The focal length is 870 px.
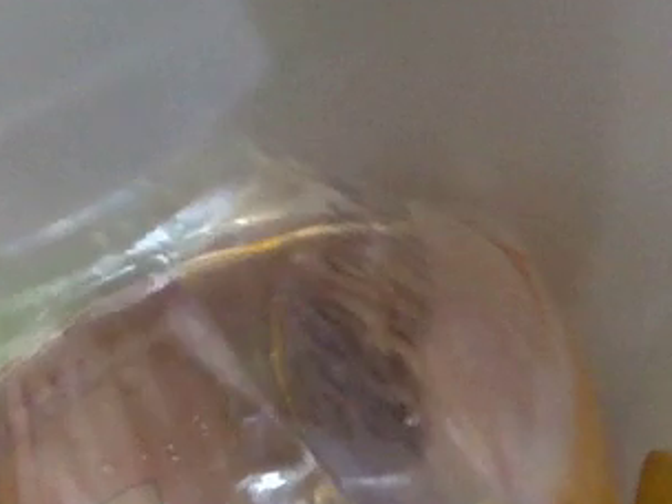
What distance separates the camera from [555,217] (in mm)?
87

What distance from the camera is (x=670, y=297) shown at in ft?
0.30

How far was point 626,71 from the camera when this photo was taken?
3.06 inches

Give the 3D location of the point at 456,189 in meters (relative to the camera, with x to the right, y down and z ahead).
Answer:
(0.012, -0.006, 0.086)

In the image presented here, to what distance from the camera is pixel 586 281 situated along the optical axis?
9.1cm

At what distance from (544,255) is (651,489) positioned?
0.088ft

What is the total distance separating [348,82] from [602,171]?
26 mm

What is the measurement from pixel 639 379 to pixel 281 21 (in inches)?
2.16

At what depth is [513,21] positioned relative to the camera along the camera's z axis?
76mm

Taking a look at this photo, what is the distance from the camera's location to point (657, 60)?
7.7 centimetres

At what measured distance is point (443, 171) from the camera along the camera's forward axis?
0.280 ft

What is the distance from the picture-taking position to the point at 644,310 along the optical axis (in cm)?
9.2

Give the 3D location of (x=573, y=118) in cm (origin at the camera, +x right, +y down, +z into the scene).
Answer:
(2.2, -1.2, 8.1)

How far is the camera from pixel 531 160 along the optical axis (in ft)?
0.27

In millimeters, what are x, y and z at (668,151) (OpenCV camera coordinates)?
(31, -9, 82)
